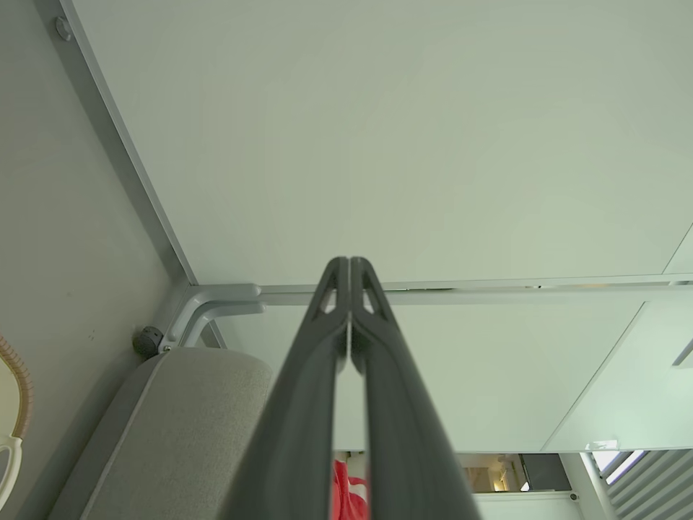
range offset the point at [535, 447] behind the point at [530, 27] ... 85.8 cm
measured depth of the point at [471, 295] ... 86.0 cm
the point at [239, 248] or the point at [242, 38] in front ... the point at [242, 38]
